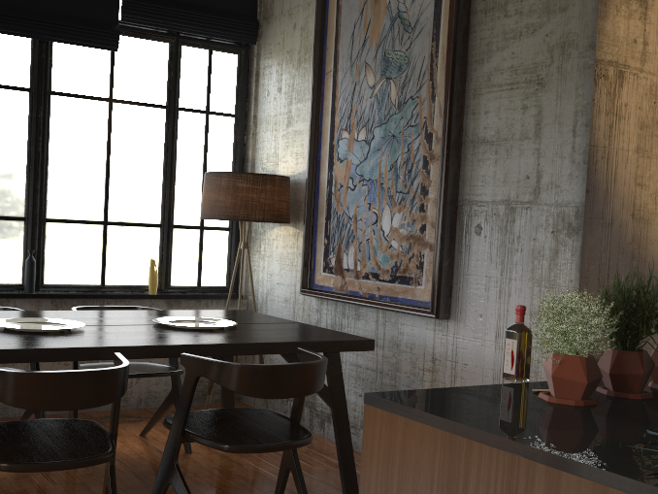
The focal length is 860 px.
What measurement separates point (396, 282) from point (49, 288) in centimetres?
291

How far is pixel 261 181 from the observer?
6811 millimetres

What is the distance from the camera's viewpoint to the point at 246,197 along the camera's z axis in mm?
6773

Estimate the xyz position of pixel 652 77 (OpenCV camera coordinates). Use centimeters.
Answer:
(184, -97, 510)

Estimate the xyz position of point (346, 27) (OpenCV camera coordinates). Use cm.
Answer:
(13, -167, 664)

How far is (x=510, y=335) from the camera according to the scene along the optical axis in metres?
2.39

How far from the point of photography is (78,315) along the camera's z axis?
545cm

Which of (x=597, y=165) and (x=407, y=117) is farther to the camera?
(x=407, y=117)

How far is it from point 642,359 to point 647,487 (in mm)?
857

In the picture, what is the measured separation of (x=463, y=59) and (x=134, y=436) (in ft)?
11.8

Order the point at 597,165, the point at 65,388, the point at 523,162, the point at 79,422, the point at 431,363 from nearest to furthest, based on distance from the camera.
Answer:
the point at 65,388
the point at 79,422
the point at 597,165
the point at 523,162
the point at 431,363

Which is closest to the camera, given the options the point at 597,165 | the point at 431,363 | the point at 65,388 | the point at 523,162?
the point at 65,388

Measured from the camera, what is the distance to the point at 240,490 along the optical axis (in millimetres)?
5268

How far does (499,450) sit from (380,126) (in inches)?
186

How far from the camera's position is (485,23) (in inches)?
217

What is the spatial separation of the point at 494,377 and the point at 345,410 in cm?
95

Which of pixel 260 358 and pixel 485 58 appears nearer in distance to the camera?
pixel 485 58

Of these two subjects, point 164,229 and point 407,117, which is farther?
point 164,229

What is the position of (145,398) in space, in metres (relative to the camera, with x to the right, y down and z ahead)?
(-1.60, 1.32, 7.37)

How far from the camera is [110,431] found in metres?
4.15

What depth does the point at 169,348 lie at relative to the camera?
4.42 metres

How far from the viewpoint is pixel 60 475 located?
17.4ft

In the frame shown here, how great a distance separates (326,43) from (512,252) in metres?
2.56
